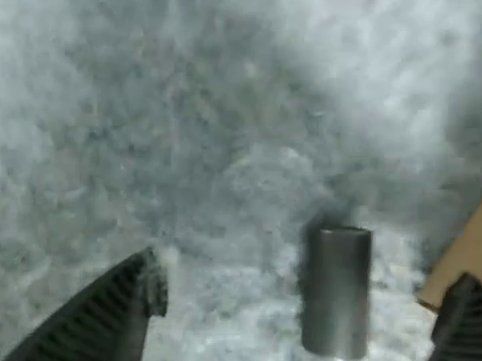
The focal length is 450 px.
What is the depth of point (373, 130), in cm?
14.5
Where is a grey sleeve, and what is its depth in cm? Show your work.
Position in the image: (337, 287)
Edge pixels: (331, 356), (337, 225)
Size in the image = √((337 − 331)² + (356 − 225)²) = 131 px
Physical size ≈ 3.9 cm
Distance = focal length × physical size / size in the image = 450 × 3.9 / 131 = 13.4 cm
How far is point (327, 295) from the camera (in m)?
0.132
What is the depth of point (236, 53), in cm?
14.1
